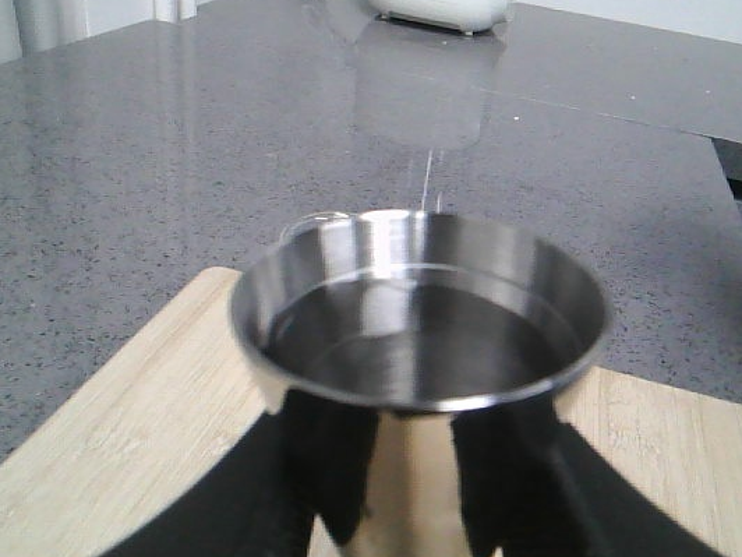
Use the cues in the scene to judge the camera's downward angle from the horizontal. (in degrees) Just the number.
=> 33
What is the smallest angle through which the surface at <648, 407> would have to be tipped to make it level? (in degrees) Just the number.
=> 1
